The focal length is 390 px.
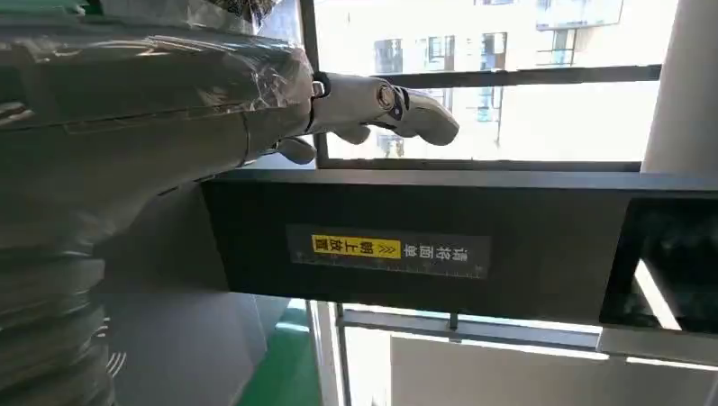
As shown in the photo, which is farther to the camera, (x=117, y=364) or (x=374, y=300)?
(x=374, y=300)

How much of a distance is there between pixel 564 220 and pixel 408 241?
0.462ft

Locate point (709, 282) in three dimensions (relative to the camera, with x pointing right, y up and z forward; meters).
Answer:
(0.299, -0.068, 0.327)

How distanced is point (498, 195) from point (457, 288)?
107mm

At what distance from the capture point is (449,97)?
6.548 feet

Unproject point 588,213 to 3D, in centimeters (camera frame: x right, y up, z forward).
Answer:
(19.6, -0.9, 32.8)

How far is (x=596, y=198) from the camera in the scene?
32.1cm

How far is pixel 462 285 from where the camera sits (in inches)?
15.31

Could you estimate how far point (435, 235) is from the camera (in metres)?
0.375

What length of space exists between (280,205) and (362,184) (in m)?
0.094

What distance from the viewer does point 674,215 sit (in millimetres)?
311

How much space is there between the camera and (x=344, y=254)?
410mm

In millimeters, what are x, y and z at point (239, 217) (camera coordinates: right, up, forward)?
(-132, -16, 423)

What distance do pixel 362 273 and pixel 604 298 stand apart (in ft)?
0.761

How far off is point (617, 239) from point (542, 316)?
4.06 inches

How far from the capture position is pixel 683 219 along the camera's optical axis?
1.021 feet

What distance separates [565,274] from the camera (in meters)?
0.355

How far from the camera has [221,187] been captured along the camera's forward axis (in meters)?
0.414

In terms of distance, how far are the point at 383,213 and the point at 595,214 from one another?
0.185 m
